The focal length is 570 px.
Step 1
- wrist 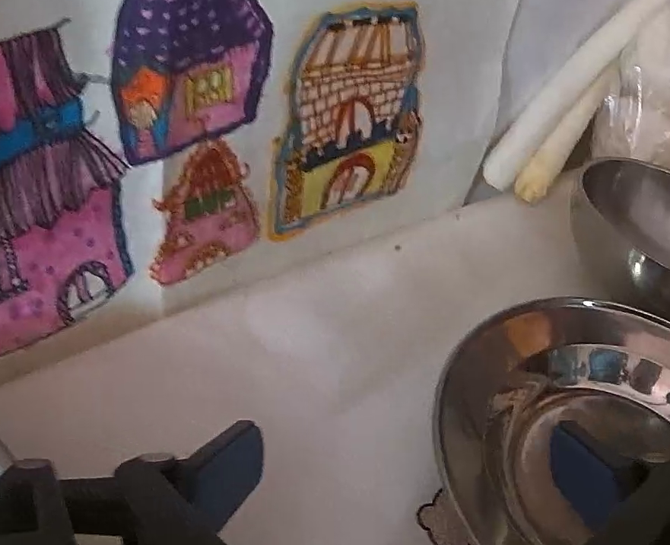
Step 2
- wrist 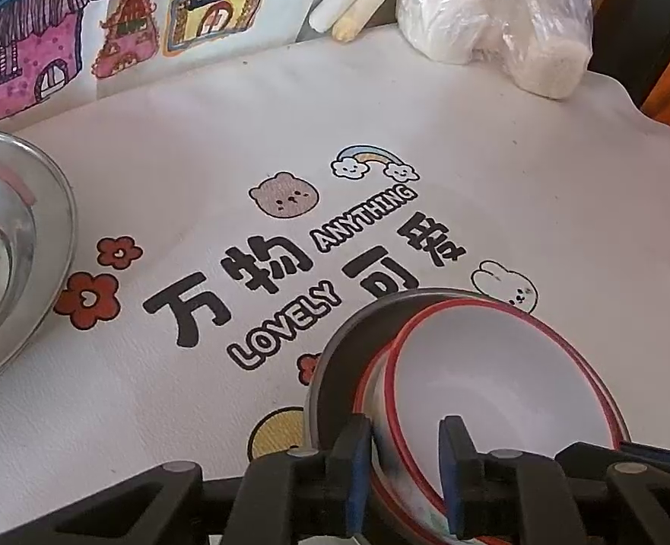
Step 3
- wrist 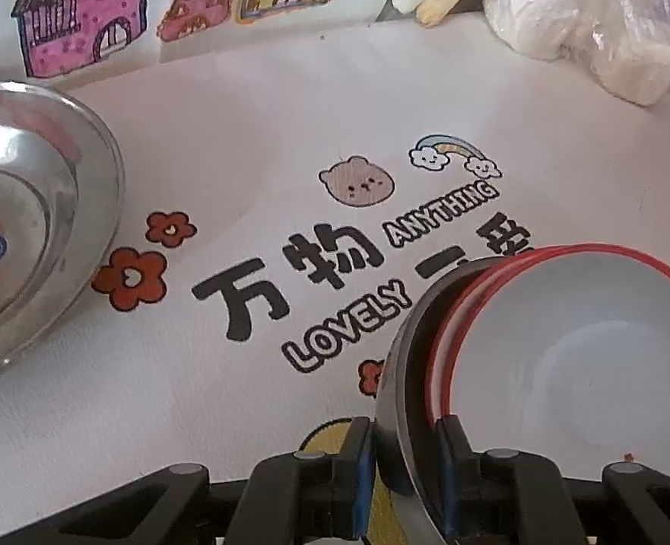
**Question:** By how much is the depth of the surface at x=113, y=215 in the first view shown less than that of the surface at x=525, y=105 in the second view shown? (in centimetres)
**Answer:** 30.2 centimetres

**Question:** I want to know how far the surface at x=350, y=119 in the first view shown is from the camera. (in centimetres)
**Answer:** 24.2 centimetres

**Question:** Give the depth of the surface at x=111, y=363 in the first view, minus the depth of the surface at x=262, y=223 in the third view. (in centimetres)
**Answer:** -5.1 centimetres

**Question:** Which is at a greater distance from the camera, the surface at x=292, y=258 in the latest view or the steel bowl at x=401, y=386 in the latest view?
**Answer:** The surface at x=292, y=258 in the latest view

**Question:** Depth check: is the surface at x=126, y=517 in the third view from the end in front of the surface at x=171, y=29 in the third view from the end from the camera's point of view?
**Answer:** Yes

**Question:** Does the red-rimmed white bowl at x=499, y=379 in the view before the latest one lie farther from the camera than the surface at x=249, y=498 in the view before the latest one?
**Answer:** Yes

